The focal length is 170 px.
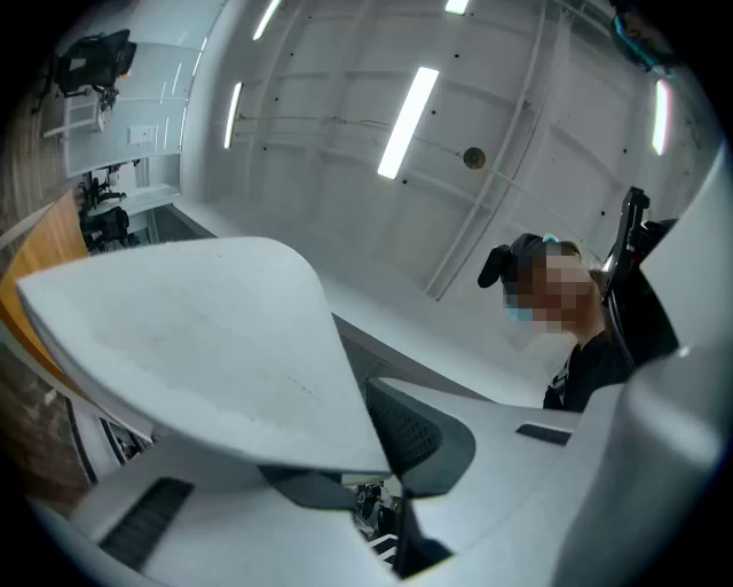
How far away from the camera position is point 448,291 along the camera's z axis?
220.2 cm

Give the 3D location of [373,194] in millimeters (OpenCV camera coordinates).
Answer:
(128, -1440, 2311)

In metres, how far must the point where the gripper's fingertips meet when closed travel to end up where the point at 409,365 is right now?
1.530

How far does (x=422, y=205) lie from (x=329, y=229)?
1.566 m

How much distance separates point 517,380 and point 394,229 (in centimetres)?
259.6

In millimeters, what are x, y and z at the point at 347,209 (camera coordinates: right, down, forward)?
(-277, -1333, 2572)

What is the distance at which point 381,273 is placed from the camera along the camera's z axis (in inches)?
95.92

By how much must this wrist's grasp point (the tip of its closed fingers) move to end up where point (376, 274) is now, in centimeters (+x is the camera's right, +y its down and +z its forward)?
(14.5, -31.2, 226.0)

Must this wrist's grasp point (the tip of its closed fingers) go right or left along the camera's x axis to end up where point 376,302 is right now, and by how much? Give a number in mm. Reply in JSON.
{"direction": "right", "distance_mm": 117}

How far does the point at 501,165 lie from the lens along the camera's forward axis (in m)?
1.400

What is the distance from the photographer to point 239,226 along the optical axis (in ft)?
7.549

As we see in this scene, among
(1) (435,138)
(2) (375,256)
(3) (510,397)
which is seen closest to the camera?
(3) (510,397)

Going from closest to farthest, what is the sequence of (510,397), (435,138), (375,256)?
(510,397)
(435,138)
(375,256)

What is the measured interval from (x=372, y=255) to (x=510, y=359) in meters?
2.510

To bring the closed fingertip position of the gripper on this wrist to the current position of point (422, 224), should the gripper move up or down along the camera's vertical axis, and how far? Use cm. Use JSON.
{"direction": "up", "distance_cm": 99.9}

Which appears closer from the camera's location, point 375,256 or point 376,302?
point 376,302

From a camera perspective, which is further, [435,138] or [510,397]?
[435,138]

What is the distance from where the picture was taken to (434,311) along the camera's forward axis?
2115 mm

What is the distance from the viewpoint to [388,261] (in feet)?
8.669

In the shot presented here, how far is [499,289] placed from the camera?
76.38 inches

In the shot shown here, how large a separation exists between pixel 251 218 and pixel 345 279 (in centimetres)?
216.7

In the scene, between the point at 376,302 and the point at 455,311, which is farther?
the point at 455,311

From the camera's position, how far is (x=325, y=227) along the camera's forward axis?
112.43 inches

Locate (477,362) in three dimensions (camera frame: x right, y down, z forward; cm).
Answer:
(124.7, 77.7, 165.7)

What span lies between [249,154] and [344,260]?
3.044 metres

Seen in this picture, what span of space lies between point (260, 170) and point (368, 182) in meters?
2.436

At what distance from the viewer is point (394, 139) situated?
121.4 centimetres
